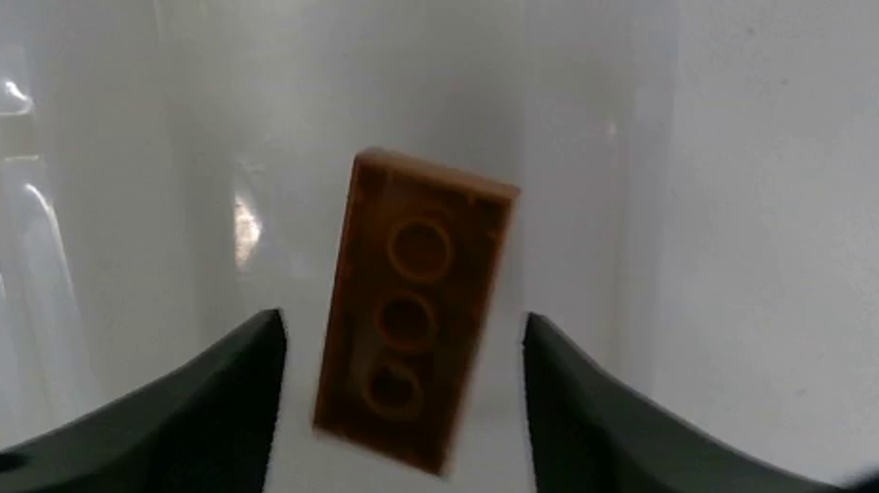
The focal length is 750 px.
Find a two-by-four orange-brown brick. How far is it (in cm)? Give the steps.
Pixel: (423, 237)
Opposite edges: (333, 292), (481, 330)
Apparent span = sqrt((481 - 333)**2 + (330 - 292)**2) = 153 px
Real span ~ 3.2 cm
Depth = focal length * real span / apparent span = 750 * 3.2 / 153 = 15.7 cm
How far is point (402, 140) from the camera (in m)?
0.209
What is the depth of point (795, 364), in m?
0.246
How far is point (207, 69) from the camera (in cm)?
19.9
